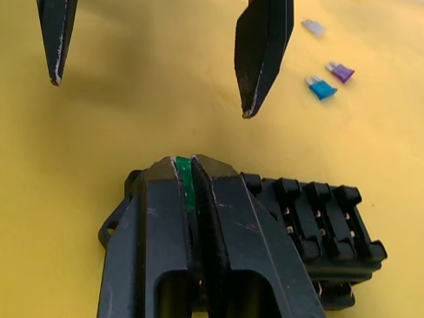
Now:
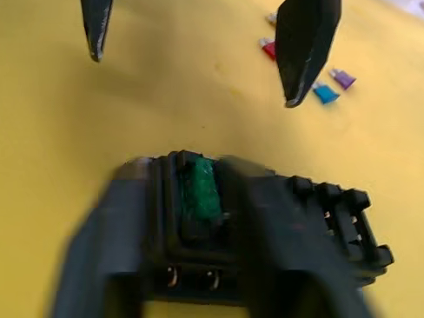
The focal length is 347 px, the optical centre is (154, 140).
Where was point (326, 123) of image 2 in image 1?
[323, 120]
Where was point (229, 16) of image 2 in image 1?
[219, 19]
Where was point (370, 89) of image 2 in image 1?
[371, 81]
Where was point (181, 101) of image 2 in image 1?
[169, 109]
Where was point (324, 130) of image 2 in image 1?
[321, 127]
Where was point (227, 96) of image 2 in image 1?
[217, 100]
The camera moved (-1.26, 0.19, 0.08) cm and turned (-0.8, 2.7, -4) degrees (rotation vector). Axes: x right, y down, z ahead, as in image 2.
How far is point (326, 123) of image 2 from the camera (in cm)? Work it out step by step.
Same point in image 1: (323, 120)
Lens distortion: small
Corrected for the turn = (323, 120) rotated by (0.8, -2.7, 4) degrees = (304, 127)
Disparity in x = 304 - 326 = -22 px
Pixels from centre = 304 - 154 = 150 px
Depth = (focal length * move right - pixels from centre * move ahead) / disparity = (347 * (-1.26) - 150 * 0.08) / (-22) = (-437.22 - 12) / (-22) = -449.22 / (-22) = 20.4 cm
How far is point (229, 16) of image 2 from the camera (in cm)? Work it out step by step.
Same point in image 1: (219, 19)
Lens distortion: small
Corrected for the turn = (219, 19) rotated by (0.8, -2.7, 4) degrees = (211, 19)
Disparity in x = 211 - 229 = -18 px
Pixels from centre = 211 - 154 = 57 px
Depth = (focal length * move right - pixels from centre * move ahead) / disparity = (347 * (-1.26) - 57 * 0.08) / (-18) = (-437.22 - 4.56) / (-18) = -441.78 / (-18) = 24.5 cm
